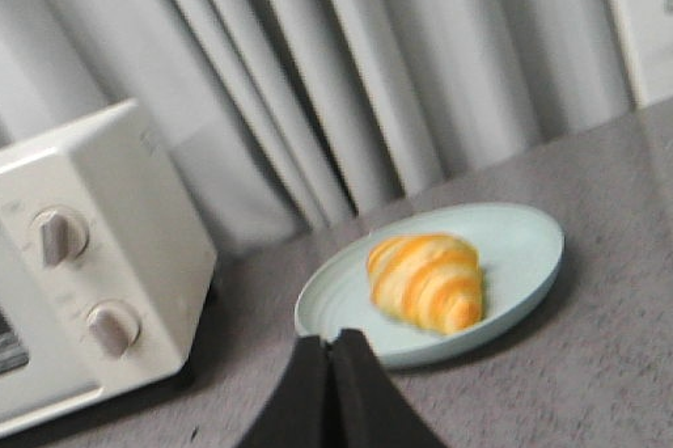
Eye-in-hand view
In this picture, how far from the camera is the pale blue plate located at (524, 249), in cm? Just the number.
48.0
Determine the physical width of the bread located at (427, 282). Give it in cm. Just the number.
8.2
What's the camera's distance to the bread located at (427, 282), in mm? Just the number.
428
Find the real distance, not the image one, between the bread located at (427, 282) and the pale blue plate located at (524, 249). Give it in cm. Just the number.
9.8
